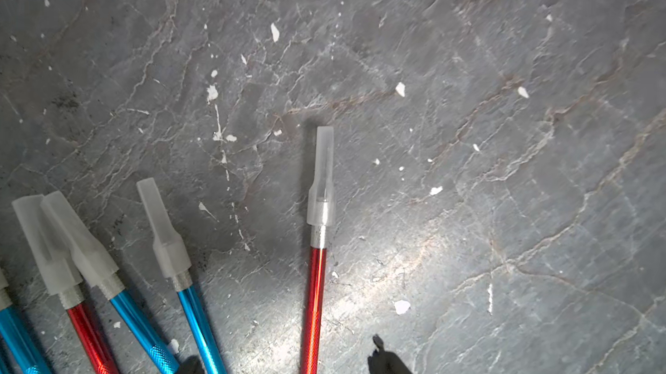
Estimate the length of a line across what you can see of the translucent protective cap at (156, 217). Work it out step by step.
Actual size ≈ 4.2 cm
Edges: (141, 180), (179, 273)
Size in pixels = sqrt((179 - 141)^2 + (273 - 180)^2) = 100 px
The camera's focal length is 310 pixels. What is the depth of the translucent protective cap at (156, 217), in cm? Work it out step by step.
Distance from the camera = focal length * actual size / size in pixels = 310 * 4.2 / 100 = 13.0 cm
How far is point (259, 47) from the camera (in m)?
0.133
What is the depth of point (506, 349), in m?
0.154
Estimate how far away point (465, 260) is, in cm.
14.8
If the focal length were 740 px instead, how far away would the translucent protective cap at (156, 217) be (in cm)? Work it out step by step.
Distance from the camera = focal length * actual size / size in pixels = 740 * 4.2 / 100 = 31.1 cm
